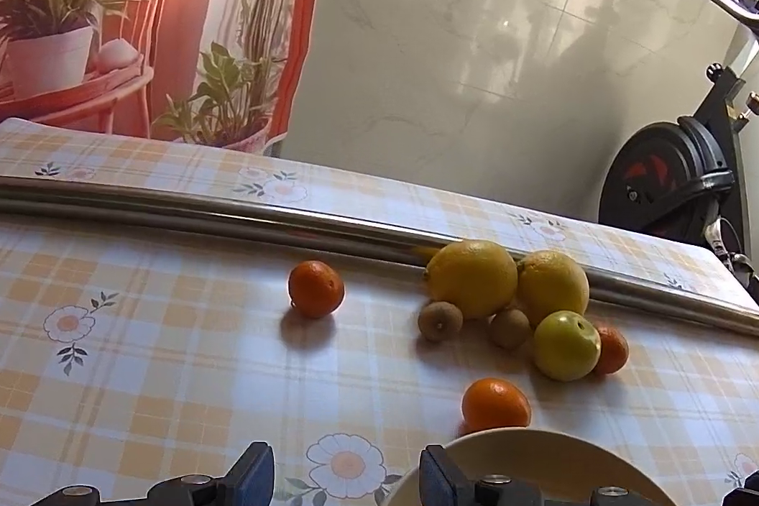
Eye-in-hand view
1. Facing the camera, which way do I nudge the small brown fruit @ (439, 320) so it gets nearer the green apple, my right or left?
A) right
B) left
B) left
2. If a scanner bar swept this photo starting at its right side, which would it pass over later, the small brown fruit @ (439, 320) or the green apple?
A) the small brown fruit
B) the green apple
A) the small brown fruit
